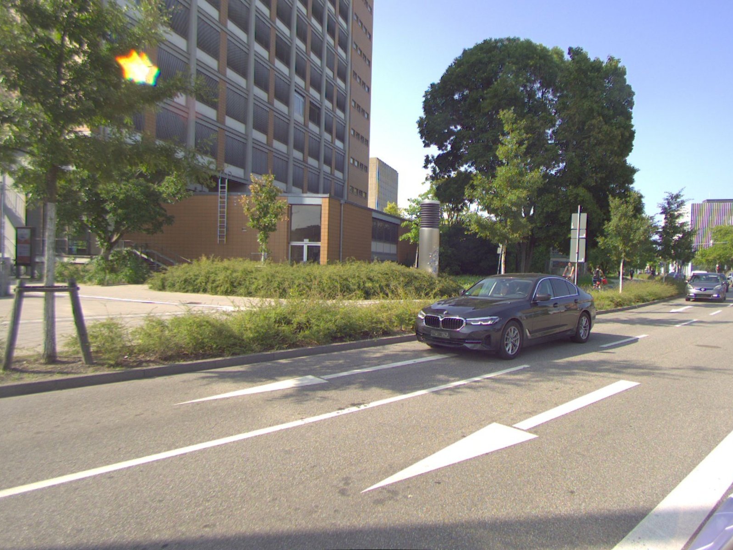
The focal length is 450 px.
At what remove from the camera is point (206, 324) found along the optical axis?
24.9 ft

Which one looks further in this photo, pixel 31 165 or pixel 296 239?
pixel 296 239

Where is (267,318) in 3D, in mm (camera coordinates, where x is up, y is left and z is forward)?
(-741, 1737, 8103)

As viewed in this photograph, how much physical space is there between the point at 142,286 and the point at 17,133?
16.6 m

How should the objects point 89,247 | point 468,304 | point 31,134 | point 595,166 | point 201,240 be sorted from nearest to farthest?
point 31,134
point 468,304
point 201,240
point 89,247
point 595,166

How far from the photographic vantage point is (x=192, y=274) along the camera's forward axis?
63.4 ft

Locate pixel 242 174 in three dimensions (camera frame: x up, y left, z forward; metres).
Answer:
(8.06, 10.29, 38.07)

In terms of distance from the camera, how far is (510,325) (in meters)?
7.73

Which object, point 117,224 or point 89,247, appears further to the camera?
point 89,247

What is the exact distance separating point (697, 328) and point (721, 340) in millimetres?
2544

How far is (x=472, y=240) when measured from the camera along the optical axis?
4489cm

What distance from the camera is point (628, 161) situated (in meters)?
30.9

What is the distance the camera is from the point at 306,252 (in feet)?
95.2

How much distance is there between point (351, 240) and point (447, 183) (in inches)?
642

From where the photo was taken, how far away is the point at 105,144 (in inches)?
242

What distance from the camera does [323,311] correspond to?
9467 mm

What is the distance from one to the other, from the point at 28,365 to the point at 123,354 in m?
1.19

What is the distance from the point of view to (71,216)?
22.8 m

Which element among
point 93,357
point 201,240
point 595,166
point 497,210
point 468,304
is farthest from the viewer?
point 595,166

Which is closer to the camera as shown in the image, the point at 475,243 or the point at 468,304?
the point at 468,304

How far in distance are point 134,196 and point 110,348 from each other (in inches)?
710

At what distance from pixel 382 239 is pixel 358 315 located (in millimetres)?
24663

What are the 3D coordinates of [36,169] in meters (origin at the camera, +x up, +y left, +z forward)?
(1.43, 4.63, 6.51)
